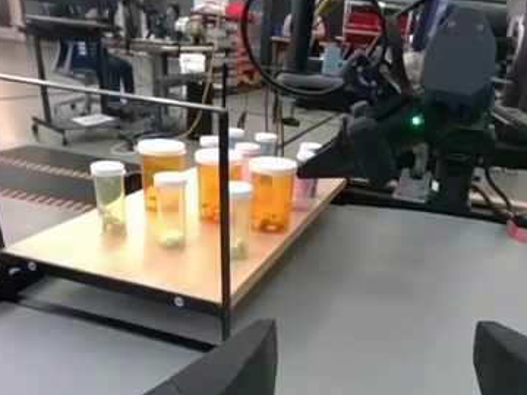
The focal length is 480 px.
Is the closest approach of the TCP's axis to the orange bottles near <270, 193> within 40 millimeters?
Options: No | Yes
No

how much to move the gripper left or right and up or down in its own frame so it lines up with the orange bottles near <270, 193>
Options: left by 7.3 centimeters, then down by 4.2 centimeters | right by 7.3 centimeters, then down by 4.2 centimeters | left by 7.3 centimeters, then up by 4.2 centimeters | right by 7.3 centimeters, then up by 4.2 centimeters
left by 7.3 centimeters, then down by 4.2 centimeters

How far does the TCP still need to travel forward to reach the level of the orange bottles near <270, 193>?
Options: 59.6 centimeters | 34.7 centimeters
34.7 centimeters

